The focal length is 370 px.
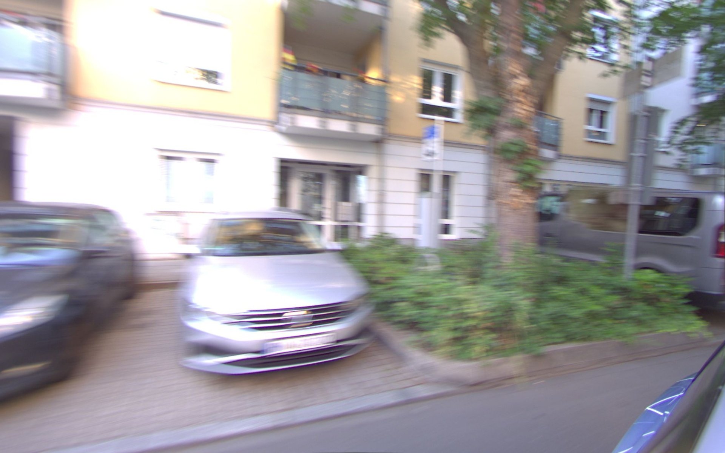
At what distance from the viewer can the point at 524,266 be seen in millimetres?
4487

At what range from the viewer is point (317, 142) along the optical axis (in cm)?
963

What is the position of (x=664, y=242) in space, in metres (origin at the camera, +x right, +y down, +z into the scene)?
(4.73, 0.29, 5.77)

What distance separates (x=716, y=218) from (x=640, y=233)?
3.17ft

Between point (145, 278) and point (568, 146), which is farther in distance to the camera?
point (568, 146)

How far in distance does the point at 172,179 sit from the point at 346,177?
218 inches

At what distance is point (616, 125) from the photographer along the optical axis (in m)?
13.9

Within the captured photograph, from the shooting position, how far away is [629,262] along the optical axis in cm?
625

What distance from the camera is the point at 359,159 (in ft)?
33.1

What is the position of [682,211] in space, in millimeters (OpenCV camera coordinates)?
(4809, -152, 5548)

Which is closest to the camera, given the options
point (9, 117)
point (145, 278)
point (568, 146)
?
point (145, 278)

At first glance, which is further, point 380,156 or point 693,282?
point 380,156

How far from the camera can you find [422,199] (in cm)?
806

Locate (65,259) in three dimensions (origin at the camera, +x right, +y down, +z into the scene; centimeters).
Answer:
(-273, 33, 351)

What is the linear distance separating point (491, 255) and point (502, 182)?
0.88 metres

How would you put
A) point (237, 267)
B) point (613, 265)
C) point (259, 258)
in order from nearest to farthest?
point (237, 267)
point (259, 258)
point (613, 265)

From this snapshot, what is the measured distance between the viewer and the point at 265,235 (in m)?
5.77

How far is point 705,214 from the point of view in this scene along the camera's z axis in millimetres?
5261

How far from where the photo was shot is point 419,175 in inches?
443

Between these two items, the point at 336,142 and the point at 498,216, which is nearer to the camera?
the point at 498,216

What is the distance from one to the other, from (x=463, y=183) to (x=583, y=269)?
609 cm

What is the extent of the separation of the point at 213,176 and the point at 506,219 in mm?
6928

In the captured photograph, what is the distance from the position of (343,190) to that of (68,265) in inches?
382
